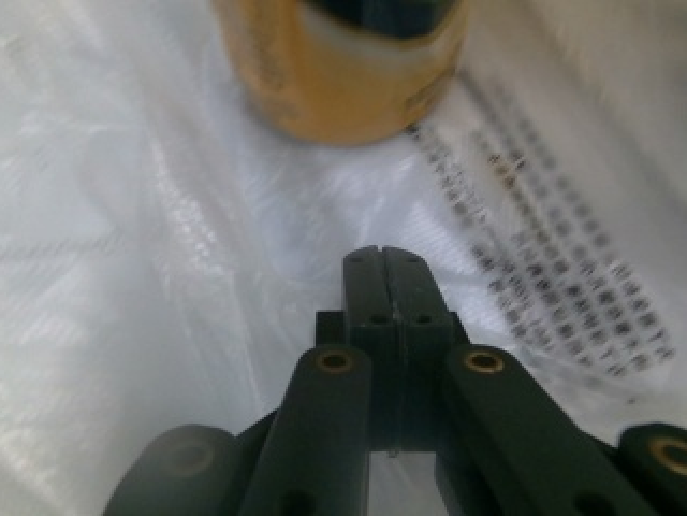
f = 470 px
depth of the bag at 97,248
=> 12.0 cm
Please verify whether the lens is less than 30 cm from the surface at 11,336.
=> yes
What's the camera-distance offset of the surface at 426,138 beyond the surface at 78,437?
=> 3.2 cm
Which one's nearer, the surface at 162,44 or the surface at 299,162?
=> the surface at 299,162
